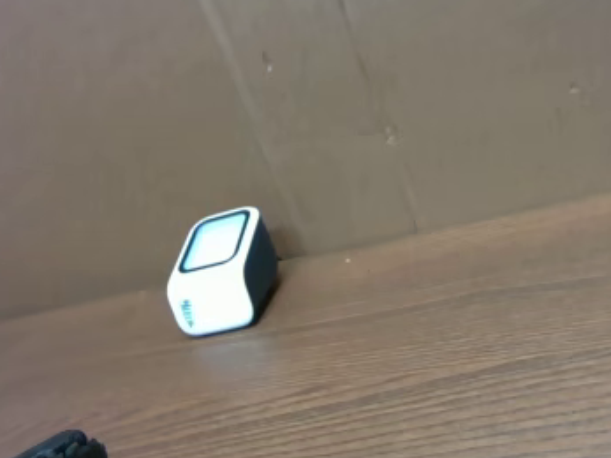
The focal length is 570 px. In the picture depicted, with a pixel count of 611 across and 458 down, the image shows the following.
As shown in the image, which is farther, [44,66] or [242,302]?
[44,66]

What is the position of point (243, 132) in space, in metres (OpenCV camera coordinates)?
(-0.067, -0.109, 0.675)

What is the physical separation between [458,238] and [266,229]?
21.4cm

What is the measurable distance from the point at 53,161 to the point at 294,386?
509 mm

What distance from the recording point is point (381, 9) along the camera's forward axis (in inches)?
21.93

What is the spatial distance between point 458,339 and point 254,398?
6.77 inches

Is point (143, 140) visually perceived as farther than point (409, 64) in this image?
Yes

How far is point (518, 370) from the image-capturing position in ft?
1.211

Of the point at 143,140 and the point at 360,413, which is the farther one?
the point at 143,140

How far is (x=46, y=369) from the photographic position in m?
0.697

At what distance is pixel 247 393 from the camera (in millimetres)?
482

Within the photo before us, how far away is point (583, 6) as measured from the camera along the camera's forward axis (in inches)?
19.30

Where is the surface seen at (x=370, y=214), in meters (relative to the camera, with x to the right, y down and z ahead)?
(0.077, -0.017, 0.662)

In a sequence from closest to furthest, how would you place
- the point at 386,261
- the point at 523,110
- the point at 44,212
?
the point at 523,110 → the point at 386,261 → the point at 44,212

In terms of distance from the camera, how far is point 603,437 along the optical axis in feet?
0.955

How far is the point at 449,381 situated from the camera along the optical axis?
38.9 centimetres

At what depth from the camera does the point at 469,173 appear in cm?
59.9

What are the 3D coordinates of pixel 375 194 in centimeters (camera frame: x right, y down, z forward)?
(8.2, -3.9, 64.9)

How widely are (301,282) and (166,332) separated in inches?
6.34

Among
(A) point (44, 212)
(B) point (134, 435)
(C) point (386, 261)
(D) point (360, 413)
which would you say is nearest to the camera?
(D) point (360, 413)

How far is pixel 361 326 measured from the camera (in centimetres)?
50.6

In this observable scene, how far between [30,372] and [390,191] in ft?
1.527

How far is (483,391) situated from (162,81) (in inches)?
19.69
